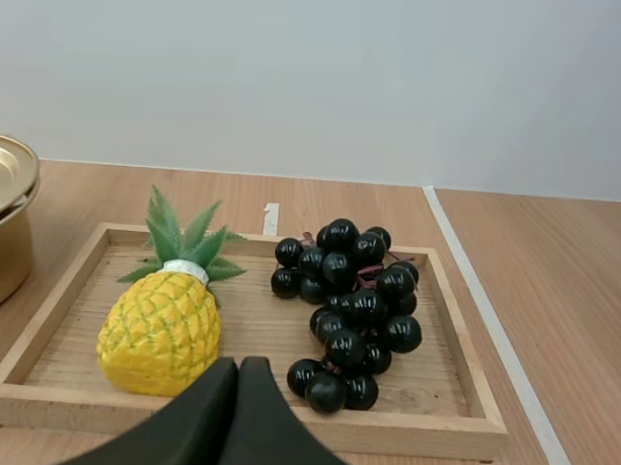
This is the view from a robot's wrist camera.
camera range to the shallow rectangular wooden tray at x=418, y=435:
0.220 meters
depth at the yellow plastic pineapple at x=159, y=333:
0.203 meters
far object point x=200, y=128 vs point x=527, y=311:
Point x=200, y=128
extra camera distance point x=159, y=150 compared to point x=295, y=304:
0.161 meters
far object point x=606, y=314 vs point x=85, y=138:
Point x=85, y=138
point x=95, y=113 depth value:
0.443 meters
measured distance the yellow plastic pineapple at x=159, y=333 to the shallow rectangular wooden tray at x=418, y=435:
0.136 meters
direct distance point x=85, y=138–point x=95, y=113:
0.032 meters
